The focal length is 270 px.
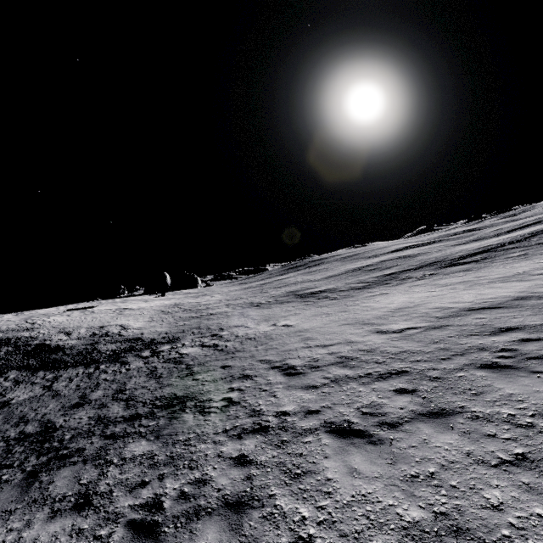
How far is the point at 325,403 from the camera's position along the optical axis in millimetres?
7102

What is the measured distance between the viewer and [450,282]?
60.8ft

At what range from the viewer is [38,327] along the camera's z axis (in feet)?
113

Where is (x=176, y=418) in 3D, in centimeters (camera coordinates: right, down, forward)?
(-309, 477, 880)

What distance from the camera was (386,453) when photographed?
485 cm

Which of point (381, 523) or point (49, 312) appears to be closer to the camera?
point (381, 523)

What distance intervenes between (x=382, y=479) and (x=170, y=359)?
1487 cm

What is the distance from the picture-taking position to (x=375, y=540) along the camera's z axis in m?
3.46

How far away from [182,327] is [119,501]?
2150 centimetres

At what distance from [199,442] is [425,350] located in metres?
7.18

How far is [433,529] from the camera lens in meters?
3.39

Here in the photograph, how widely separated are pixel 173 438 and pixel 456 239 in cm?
5866

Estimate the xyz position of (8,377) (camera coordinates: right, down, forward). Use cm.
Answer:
(-2036, 816, 2098)

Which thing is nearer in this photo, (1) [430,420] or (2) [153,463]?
(1) [430,420]

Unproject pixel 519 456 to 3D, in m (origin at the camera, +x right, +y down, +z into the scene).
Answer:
(3.72, 2.77, 4.07)

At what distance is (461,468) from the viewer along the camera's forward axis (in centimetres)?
414

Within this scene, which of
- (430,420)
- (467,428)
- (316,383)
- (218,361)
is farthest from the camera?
(218,361)

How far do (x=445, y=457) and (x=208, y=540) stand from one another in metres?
3.96

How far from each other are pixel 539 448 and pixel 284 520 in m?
4.01

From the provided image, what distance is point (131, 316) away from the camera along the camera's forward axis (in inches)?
1480

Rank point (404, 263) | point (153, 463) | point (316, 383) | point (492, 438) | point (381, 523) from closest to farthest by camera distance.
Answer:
point (381, 523), point (492, 438), point (153, 463), point (316, 383), point (404, 263)

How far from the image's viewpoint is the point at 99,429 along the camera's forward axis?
9711 mm
